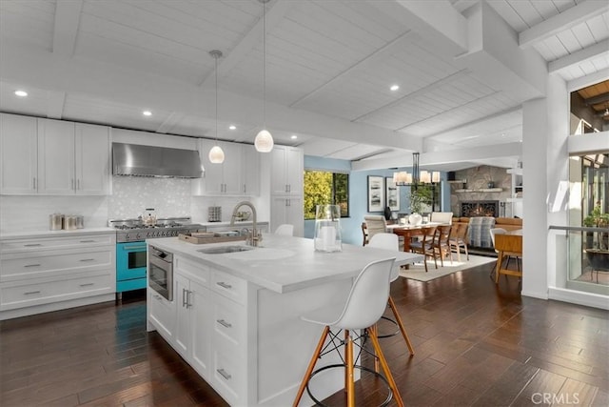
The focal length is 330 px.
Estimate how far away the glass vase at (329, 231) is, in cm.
240.2
